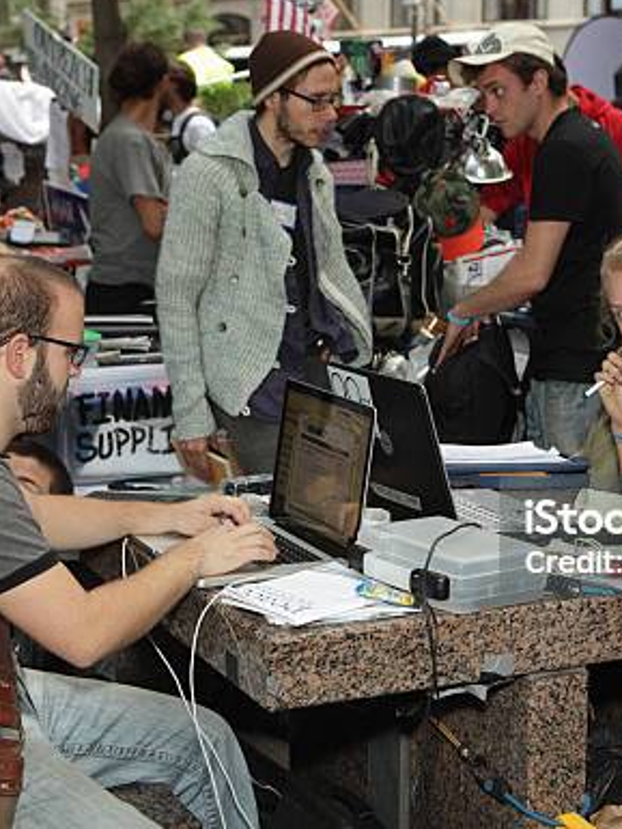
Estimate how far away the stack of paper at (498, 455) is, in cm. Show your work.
Endpoints: (443, 462), (573, 463)
Real span ≈ 31.2 cm
Span in pixels = √((573 - 443)² + (463 - 462)²) = 130 px
Focal length ≈ 1620 px
Depth = focal length × real span / span in pixels = 1620 × 31.2 / 130 = 388.8 cm
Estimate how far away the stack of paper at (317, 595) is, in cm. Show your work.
Endpoints: (227, 605), (399, 589)
Real span ≈ 31.5 cm
Span in pixels = √((399 - 227)² + (605 - 589)²) = 173 px
Depth = focal length × real span / span in pixels = 1620 × 31.5 / 173 = 295.0 cm
